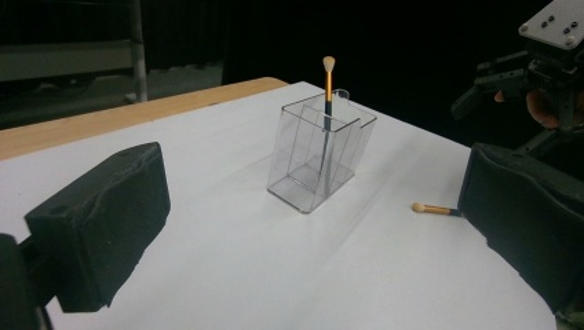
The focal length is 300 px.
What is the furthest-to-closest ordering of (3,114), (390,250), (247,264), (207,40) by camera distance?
(207,40)
(3,114)
(390,250)
(247,264)

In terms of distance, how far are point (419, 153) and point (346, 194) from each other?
0.216 meters

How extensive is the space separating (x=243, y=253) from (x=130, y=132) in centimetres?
24.5

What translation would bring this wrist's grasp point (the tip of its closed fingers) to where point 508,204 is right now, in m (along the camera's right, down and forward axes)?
(0.042, 0.007, -0.041)

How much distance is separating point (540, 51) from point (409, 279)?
25.5cm

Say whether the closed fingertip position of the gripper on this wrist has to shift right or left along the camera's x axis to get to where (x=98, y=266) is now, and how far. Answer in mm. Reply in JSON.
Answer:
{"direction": "left", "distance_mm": 47}

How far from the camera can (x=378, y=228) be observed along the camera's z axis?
32.8 cm

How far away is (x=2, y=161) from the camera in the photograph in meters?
0.303

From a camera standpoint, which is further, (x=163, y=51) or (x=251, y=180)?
(x=163, y=51)

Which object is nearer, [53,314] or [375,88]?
[53,314]

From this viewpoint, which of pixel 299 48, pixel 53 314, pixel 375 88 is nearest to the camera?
pixel 53 314

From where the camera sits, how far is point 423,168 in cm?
46.8

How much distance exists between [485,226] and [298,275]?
0.201 meters

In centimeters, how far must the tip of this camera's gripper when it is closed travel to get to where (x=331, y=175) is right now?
21.6

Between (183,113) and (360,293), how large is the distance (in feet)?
1.199

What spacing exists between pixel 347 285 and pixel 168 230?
6.55 inches

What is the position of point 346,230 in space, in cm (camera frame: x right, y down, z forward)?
(5.7, 6.9, 31.5)

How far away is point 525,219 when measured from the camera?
66 millimetres

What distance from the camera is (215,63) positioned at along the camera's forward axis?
2.827 m

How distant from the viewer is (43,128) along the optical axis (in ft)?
1.281

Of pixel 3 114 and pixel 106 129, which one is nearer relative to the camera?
pixel 106 129

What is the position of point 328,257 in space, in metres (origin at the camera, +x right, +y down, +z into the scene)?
(0.034, 0.087, 0.280)

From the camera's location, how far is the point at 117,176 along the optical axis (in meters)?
0.064

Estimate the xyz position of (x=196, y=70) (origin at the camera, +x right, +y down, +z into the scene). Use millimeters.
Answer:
(-858, -847, 2667)

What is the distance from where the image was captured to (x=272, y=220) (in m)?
0.307

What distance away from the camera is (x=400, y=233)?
0.330 metres

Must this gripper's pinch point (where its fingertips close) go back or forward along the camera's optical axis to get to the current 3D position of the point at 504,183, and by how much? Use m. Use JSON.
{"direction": "back", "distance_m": 0.040}
